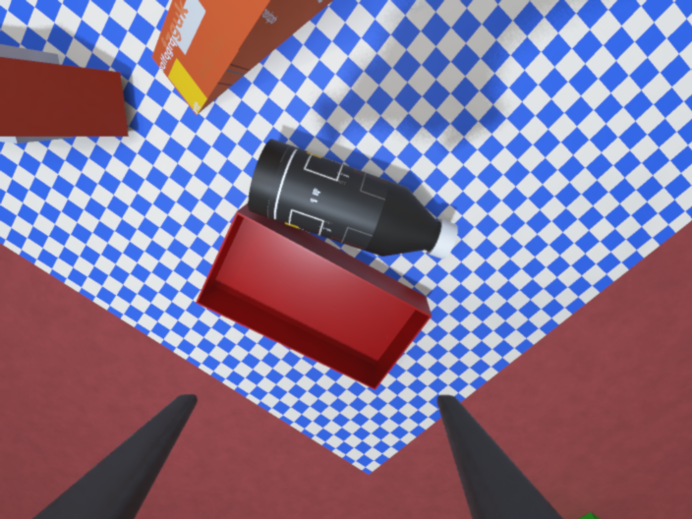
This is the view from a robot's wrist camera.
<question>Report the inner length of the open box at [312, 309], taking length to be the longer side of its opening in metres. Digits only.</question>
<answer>0.182</answer>
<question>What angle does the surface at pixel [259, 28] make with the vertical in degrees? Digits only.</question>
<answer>1</answer>
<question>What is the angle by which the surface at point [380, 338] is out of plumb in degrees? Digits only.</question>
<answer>90</answer>
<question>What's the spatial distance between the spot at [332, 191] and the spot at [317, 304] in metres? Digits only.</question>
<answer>0.135</answer>
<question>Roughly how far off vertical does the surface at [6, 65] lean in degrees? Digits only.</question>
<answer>32</answer>
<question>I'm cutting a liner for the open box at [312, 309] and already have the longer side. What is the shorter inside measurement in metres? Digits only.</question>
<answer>0.092</answer>
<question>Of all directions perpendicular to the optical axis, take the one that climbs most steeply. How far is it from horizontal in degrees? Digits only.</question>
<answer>22</answer>
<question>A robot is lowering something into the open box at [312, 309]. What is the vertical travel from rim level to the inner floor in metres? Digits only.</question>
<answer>0.035</answer>
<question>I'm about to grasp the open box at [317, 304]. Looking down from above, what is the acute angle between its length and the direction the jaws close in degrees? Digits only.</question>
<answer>29</answer>
